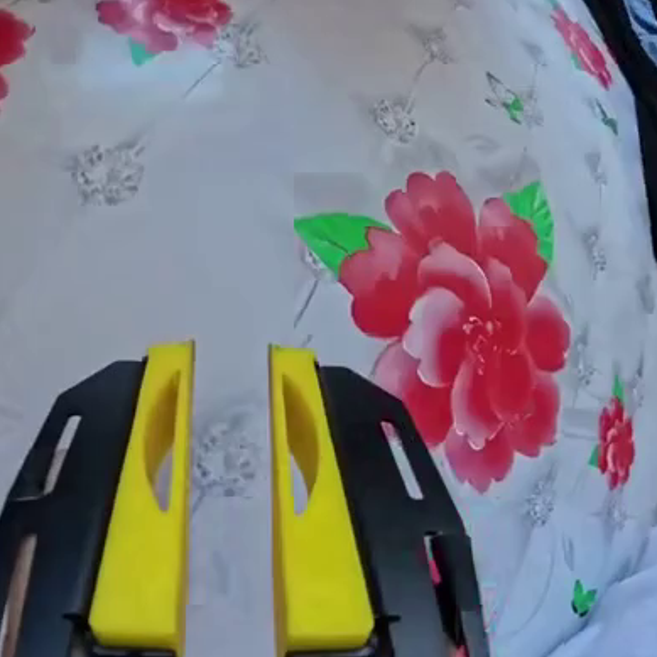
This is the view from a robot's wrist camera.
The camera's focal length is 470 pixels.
From the lens, the point at [124, 103] is about 23 centimeters away.
The point at [468, 387] has a depth from the camera of 30 centimeters.
The point at [147, 61] sits 24 centimeters from the camera.
The camera's distance to the point at [385, 124] is greater than its distance to the point at [254, 206] by 6 centimeters.
From the lens, the point at [22, 124] is about 20 centimeters away.
The range from the camera to the point at [492, 544] is 29 centimeters.
